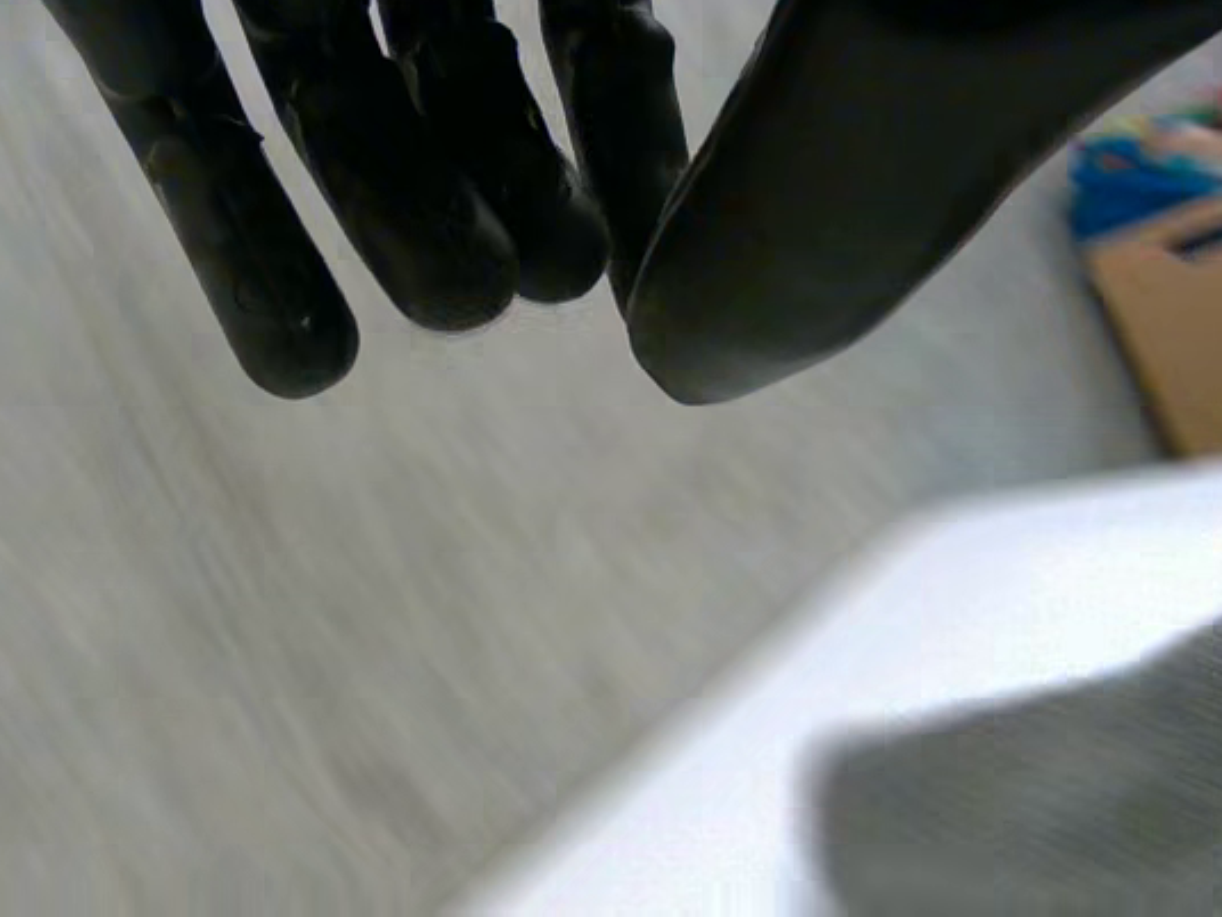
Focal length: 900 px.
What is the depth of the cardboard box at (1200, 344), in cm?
114.2
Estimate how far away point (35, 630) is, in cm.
50.3
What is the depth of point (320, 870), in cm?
54.7
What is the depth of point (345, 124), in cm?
12.7
